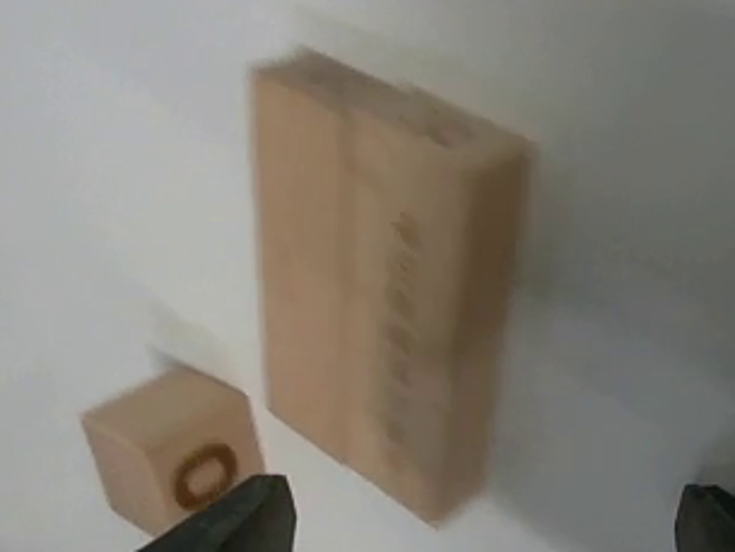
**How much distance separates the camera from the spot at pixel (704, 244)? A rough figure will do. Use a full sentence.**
In camera coordinates, the spot at pixel (704, 244) has a depth of 125mm.

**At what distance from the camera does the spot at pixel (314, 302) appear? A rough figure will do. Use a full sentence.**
The distance between the lens and the spot at pixel (314, 302) is 174mm.

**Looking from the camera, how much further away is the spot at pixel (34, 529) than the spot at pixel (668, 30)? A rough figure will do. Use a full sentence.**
Compared with the spot at pixel (668, 30), the spot at pixel (34, 529) is farther from the lens by 303mm.

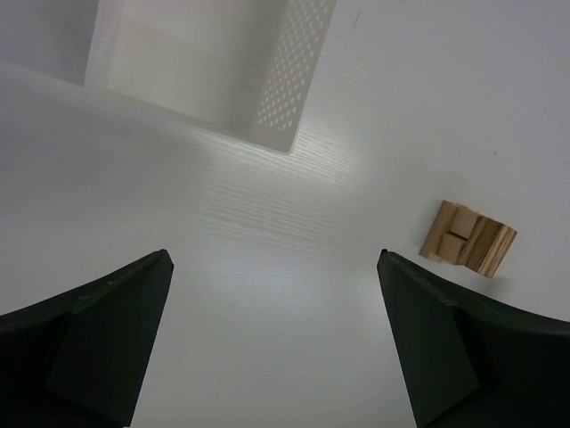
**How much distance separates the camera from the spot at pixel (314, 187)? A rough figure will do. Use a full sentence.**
In camera coordinates, the spot at pixel (314, 187) has a depth of 350mm.

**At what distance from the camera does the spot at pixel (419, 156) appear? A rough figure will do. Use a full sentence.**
The distance between the lens and the spot at pixel (419, 156) is 387mm.

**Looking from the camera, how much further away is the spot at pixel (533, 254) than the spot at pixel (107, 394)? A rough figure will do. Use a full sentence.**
Compared with the spot at pixel (107, 394), the spot at pixel (533, 254) is farther from the lens by 431mm.

